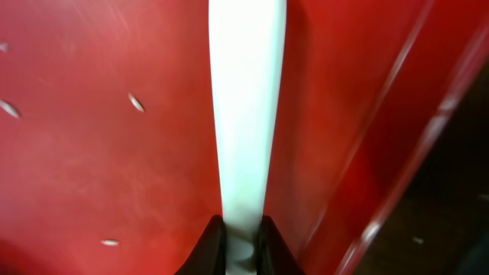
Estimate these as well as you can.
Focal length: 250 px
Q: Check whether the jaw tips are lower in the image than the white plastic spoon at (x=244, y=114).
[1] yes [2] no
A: 1
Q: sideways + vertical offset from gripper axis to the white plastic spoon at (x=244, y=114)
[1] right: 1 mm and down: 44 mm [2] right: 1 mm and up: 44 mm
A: 2
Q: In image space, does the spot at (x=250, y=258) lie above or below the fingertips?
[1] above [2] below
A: 2
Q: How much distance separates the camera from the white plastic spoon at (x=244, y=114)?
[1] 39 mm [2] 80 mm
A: 2
